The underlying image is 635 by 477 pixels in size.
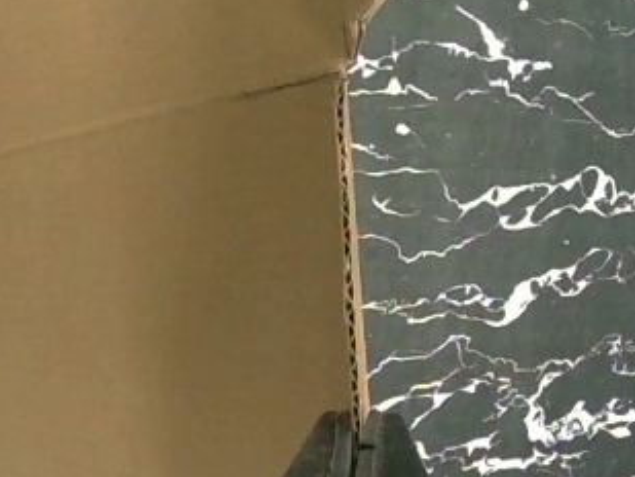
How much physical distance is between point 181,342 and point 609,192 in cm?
35.0

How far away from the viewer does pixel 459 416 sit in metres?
0.497

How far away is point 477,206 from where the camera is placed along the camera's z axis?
47.4cm

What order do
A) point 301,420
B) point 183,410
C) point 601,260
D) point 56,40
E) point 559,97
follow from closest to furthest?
1. point 301,420
2. point 183,410
3. point 56,40
4. point 559,97
5. point 601,260

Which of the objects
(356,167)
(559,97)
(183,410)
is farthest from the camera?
(559,97)

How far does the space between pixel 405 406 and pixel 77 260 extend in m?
0.272

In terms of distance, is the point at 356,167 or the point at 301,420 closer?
the point at 301,420

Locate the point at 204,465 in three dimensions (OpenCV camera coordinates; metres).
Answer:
(-0.027, 0.056, 0.218)

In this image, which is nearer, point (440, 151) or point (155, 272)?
point (155, 272)

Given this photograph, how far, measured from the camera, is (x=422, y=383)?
19.03 inches

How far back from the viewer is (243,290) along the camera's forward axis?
0.202 metres

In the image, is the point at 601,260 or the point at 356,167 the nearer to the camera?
the point at 356,167

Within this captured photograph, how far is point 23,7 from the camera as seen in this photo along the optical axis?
252mm

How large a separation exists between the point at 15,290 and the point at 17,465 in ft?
0.185

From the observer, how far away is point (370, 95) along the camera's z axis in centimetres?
44.0

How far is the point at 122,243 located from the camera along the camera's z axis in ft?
0.773

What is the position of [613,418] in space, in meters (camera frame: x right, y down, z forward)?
(0.187, 0.113, 0.539)

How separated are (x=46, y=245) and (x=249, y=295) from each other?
0.087m

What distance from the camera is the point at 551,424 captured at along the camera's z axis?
52.3 centimetres

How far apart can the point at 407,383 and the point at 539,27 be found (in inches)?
7.87

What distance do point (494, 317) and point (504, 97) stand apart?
0.393 feet

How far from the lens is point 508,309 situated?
0.494 meters

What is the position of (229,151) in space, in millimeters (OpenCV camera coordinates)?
(-19, -19, 203)
